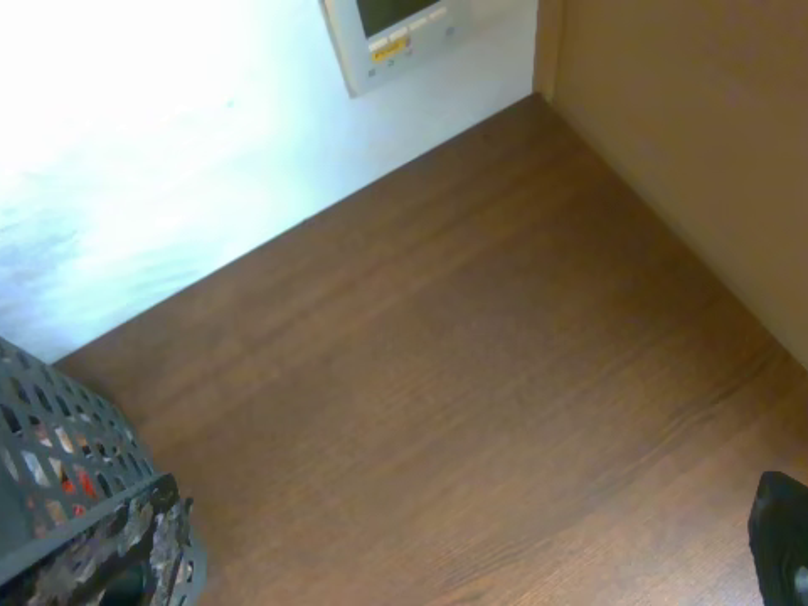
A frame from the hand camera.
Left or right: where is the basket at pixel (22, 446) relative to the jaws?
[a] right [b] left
b
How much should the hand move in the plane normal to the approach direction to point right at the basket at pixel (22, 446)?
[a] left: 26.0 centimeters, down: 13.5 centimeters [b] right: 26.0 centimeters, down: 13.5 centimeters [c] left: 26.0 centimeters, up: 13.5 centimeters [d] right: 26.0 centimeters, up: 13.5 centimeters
a
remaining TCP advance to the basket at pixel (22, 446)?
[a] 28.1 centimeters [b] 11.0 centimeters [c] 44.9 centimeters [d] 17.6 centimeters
d
